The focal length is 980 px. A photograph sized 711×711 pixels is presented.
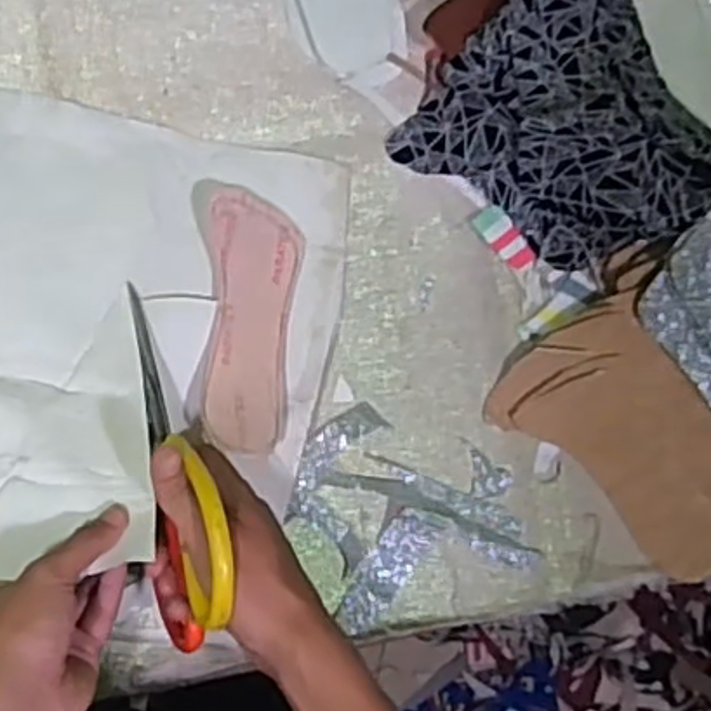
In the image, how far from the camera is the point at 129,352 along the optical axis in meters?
0.57

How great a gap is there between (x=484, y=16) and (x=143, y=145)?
22.1cm

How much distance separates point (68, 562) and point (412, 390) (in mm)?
260

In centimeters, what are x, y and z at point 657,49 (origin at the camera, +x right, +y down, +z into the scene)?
(18.6, -19.4, 67.6)

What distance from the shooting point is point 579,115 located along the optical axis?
2.059ft

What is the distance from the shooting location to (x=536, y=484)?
68.1 cm

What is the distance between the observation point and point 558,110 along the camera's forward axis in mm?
629

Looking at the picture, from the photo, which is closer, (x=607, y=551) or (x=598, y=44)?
(x=598, y=44)

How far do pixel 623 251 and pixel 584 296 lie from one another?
0.04 m

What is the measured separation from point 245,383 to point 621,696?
1.14m

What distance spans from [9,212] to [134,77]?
4.62 inches

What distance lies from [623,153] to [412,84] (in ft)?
0.45

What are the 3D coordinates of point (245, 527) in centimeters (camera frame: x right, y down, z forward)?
(-5.8, 9.0, 50.8)

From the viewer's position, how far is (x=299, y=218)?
0.63 m

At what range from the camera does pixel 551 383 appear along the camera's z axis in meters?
0.68

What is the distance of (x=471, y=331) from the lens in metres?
0.67

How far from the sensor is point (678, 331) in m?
0.67

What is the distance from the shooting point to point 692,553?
2.307ft

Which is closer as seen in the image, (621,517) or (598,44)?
(598,44)

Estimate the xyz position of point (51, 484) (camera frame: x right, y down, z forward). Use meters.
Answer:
(-0.174, 0.074, 0.539)
